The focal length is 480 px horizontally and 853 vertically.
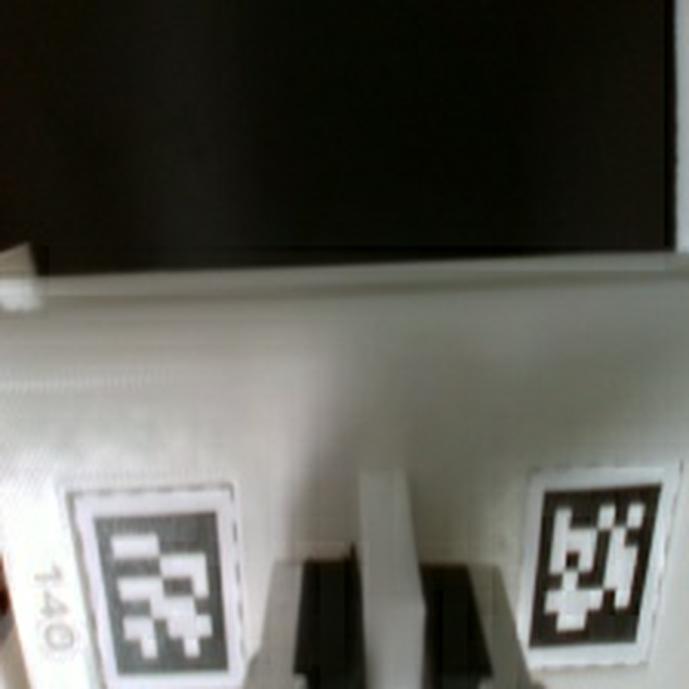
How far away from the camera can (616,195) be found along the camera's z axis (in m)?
0.14

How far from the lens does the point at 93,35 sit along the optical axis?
0.429 ft
